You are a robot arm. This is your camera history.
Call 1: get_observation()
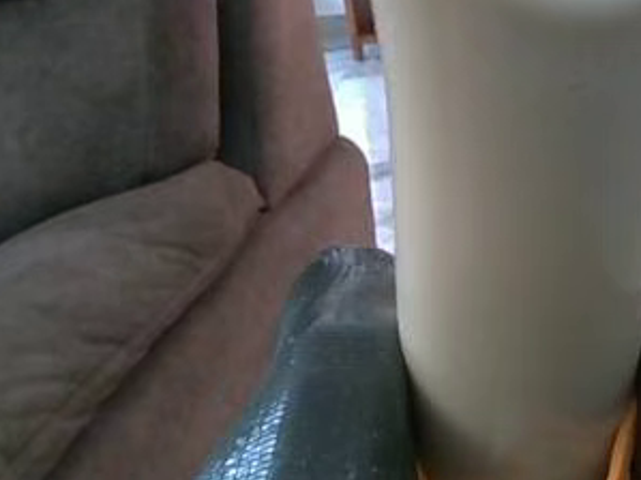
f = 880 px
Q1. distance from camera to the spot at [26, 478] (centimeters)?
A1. 60 cm

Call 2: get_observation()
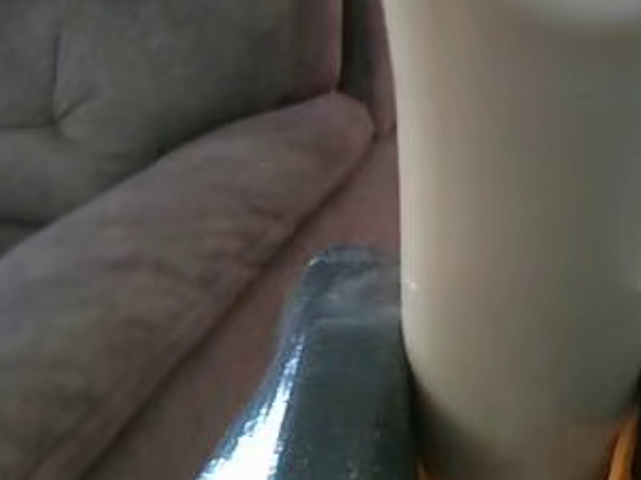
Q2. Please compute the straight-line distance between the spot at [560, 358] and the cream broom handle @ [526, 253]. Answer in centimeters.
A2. 1 cm

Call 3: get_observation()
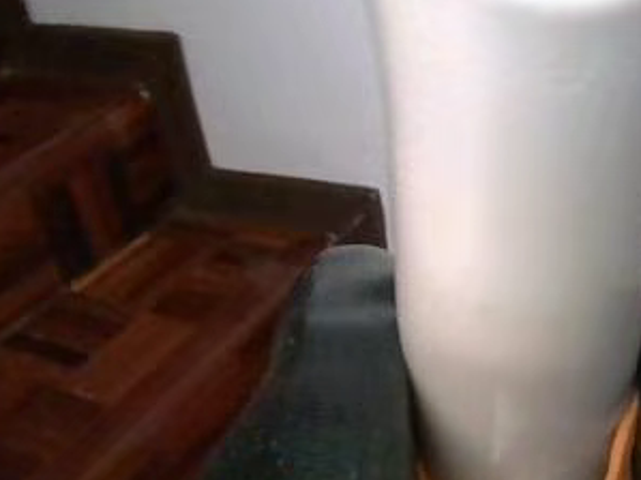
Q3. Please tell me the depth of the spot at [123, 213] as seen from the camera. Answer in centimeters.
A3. 101 cm

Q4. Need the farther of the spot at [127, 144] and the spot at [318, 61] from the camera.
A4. the spot at [127, 144]

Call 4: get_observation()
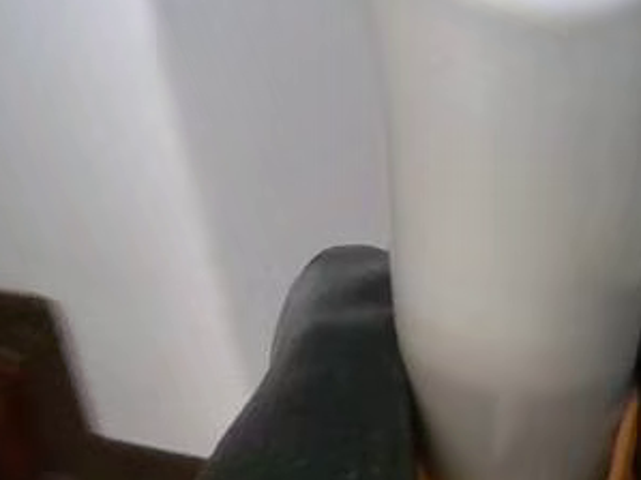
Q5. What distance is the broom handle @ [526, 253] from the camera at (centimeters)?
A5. 6 cm

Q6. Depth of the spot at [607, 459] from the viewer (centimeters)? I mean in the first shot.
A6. 7 cm

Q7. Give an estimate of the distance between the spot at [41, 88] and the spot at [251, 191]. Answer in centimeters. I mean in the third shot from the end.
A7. 37 cm

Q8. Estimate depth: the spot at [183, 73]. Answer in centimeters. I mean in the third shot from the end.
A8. 99 cm

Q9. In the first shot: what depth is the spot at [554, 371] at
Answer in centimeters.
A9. 6 cm

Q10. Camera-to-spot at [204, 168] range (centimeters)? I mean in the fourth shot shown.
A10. 70 cm

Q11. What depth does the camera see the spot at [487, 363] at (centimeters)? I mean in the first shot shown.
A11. 6 cm

